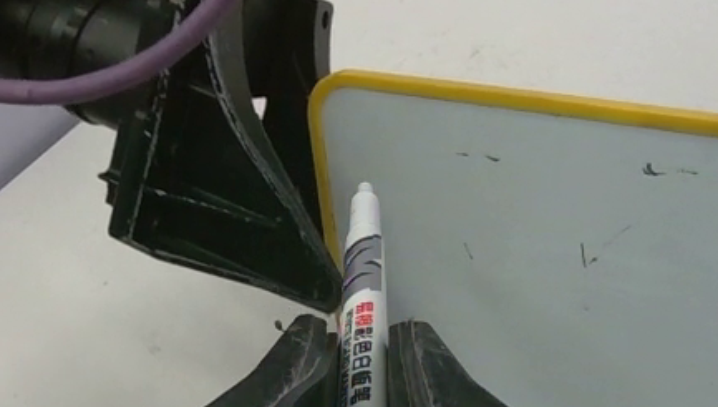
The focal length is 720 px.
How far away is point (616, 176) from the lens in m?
0.23

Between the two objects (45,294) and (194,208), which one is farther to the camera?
(45,294)

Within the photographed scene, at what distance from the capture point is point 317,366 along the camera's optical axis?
109 mm

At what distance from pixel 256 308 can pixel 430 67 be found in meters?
0.25

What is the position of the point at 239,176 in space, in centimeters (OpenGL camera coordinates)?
(-4.3, 0.9, -26.5)

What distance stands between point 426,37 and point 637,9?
6.66 inches

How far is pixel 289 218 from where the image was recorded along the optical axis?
0.876ft

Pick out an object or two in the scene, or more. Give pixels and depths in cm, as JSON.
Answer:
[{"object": "marker", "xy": [362, 263], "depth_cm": 17.1}]

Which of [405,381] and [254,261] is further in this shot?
[254,261]

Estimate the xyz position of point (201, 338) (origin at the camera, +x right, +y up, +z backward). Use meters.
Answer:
(-0.107, -0.091, -0.486)

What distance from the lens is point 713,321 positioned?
0.24 metres

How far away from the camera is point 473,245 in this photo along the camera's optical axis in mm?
268

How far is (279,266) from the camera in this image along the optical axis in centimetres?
27.0

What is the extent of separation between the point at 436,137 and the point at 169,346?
0.30 meters

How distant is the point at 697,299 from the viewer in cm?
23.6

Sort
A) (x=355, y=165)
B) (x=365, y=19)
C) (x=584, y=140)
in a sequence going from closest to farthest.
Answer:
(x=584, y=140)
(x=355, y=165)
(x=365, y=19)

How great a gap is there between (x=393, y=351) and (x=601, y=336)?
6.31 inches

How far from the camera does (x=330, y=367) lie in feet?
0.38
